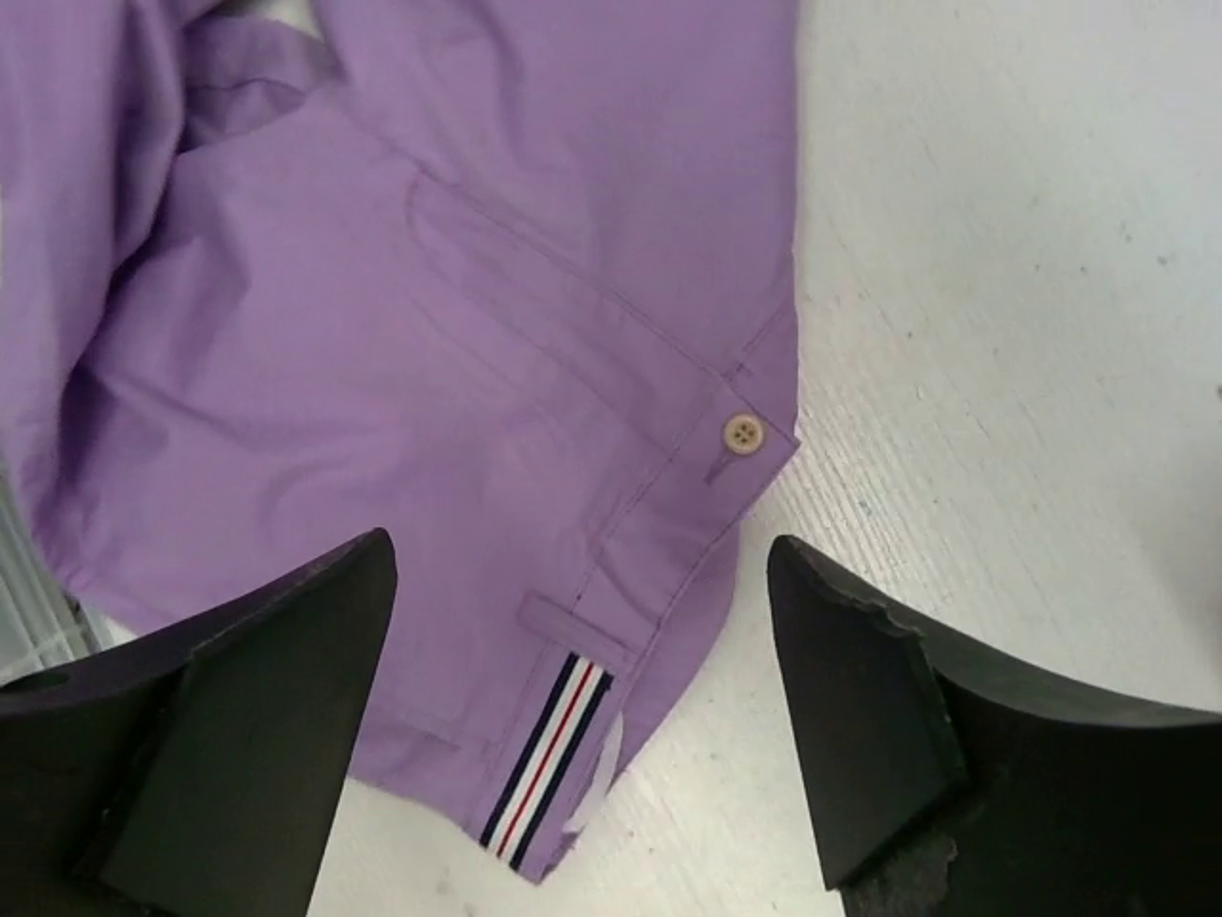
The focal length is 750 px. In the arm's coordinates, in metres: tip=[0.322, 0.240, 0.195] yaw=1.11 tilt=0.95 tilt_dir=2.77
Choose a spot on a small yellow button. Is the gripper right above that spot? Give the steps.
Small yellow button: at (745, 428)
Spot straight below the gripper: (640, 533)
Offset right in the image: about 0.040 m
Offset up in the image: about 0.040 m
Image right, in the arm's axes = (cos(yaw), sin(yaw)) = (cos(1.11), sin(1.11)) = (0.445, 0.896)
Image up, in the arm's axes = (-sin(yaw), cos(yaw)) = (-0.896, 0.445)
Move = offset right * image right + offset up * image up = 0.040 * (0.445, 0.896) + 0.040 * (-0.896, 0.445) = (-0.018, 0.054) m
Target = tip + move = (0.322, 0.240) + (-0.018, 0.054) = (0.304, 0.294) m
Length of the move = sqrt((-0.018)^2 + 0.054^2) = 0.057 m
Lined up (within 0.02 m)? 0.057 >= 0.02, so no
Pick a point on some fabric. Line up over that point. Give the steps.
Fabric: at (440, 276)
Spot straight below the gripper: (640, 533)
Offset right in the image: about -0.083 m
Offset up in the image: about 0.105 m
Image right, in the arm's axes = (cos(yaw), sin(yaw)) = (cos(1.11), sin(1.11)) = (0.445, 0.896)
Image up, in the arm's axes = (-sin(yaw), cos(yaw)) = (-0.896, 0.445)
Move = offset right * image right + offset up * image up = -0.083 * (0.445, 0.896) + 0.105 * (-0.896, 0.445) = (-0.131, -0.028) m
Target = tip + move = (0.322, 0.240) + (-0.131, -0.028) = (0.191, 0.212) m
Length of the move = sqrt((-0.131)^2 + (-0.028)^2) = 0.134 m
Lined up before moving (within 0.02 m)? 0.134 >= 0.02, so no
